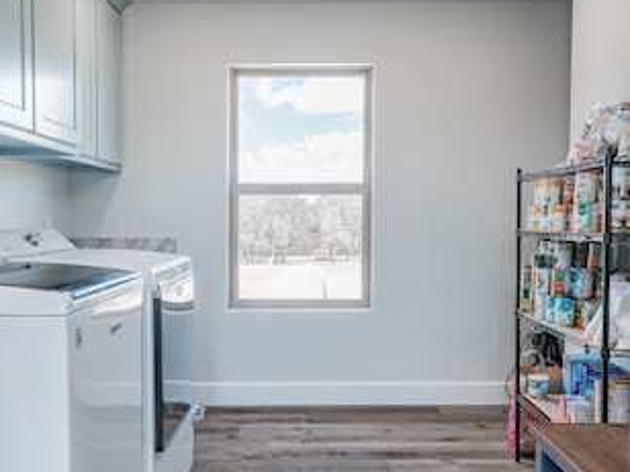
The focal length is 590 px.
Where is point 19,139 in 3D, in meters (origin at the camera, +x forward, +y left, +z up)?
(2.07, 1.04, 0.34)

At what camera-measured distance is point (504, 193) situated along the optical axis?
358 cm

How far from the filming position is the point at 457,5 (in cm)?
354

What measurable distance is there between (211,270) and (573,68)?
2.27 metres

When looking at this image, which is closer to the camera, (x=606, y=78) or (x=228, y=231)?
(x=606, y=78)

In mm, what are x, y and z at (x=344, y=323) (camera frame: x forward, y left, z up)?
(3608, -178, -536)

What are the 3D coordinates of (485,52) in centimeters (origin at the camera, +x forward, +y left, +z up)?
(355, -101, 109)

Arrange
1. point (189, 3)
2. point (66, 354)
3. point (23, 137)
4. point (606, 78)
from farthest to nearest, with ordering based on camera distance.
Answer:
point (189, 3) → point (606, 78) → point (23, 137) → point (66, 354)

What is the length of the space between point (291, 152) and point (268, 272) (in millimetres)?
765

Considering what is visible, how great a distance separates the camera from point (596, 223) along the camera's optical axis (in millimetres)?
2322

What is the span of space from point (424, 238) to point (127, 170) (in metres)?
1.83

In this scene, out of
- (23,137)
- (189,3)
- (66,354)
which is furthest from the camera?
(189,3)

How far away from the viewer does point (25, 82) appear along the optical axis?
2.05 metres

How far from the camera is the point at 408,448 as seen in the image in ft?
9.83

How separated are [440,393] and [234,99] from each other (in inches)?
86.5

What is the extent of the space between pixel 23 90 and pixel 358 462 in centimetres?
215

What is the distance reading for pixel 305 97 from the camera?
145 inches

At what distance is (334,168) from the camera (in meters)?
3.69

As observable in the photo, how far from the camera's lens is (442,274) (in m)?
3.59

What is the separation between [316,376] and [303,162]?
52.2 inches

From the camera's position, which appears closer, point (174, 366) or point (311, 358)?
point (174, 366)

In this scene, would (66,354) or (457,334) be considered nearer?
(66,354)

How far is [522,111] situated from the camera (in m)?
3.56
